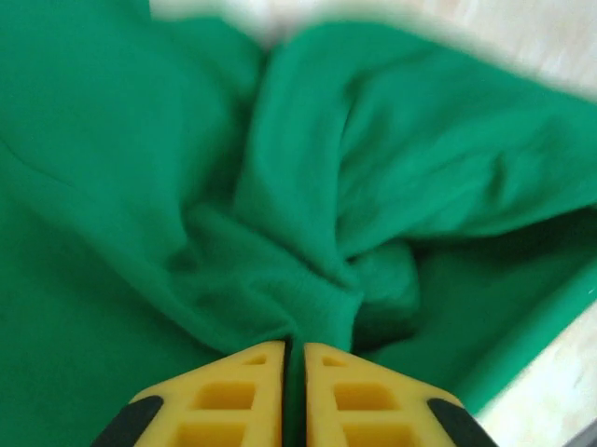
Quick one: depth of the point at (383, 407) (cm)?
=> 6.9 centimetres
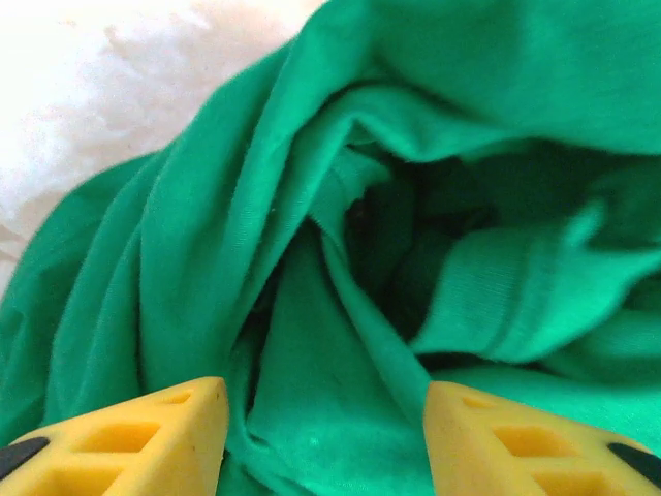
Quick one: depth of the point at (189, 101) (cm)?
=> 22.5 centimetres
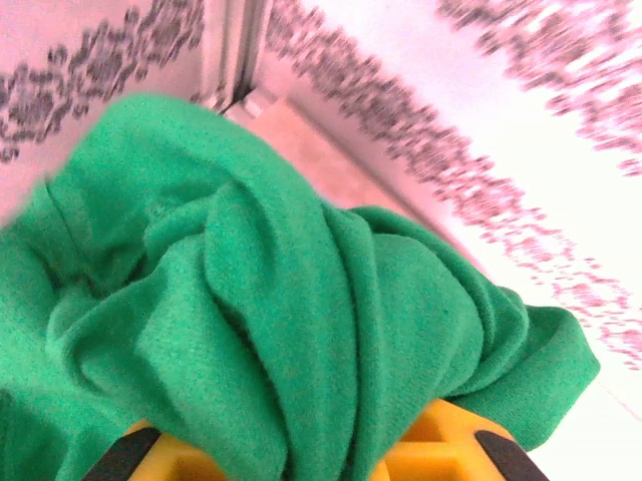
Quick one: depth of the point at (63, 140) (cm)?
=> 30.5 centimetres
